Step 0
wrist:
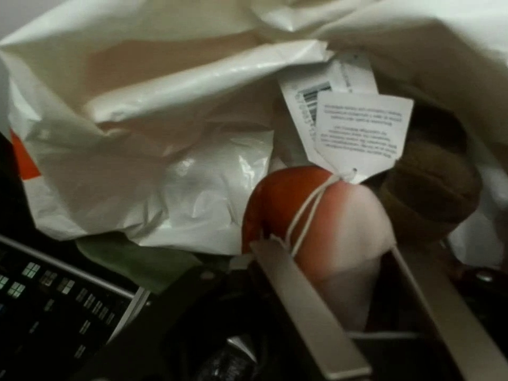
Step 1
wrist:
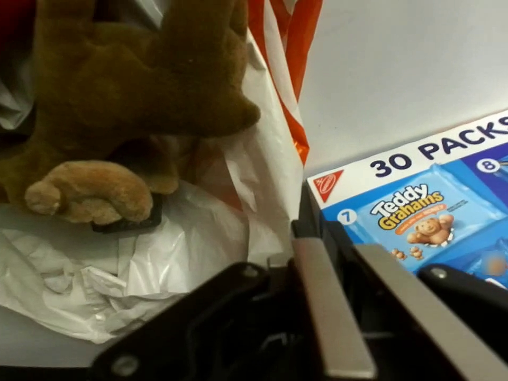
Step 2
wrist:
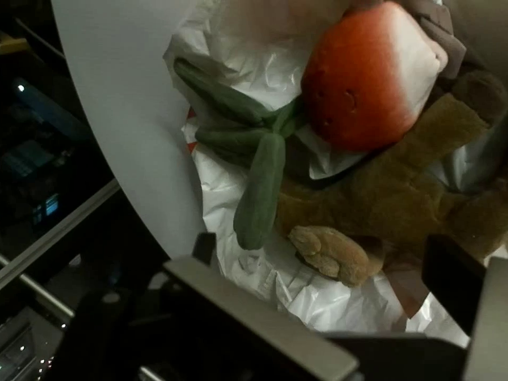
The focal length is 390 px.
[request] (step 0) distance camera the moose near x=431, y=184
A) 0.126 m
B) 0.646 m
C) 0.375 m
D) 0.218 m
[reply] A) 0.126 m
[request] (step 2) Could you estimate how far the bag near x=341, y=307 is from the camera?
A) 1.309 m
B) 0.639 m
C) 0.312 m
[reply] C) 0.312 m
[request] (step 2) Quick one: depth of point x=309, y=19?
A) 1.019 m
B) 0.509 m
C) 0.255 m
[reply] C) 0.255 m
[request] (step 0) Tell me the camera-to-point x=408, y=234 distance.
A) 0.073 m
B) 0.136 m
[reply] B) 0.136 m
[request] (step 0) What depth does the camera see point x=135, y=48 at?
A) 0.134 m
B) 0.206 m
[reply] A) 0.134 m
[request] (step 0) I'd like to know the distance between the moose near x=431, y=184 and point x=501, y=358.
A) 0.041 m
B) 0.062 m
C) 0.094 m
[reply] B) 0.062 m
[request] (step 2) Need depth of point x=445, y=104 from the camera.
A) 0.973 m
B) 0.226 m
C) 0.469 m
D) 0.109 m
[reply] B) 0.226 m
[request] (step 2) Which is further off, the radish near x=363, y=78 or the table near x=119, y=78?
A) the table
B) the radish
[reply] A) the table
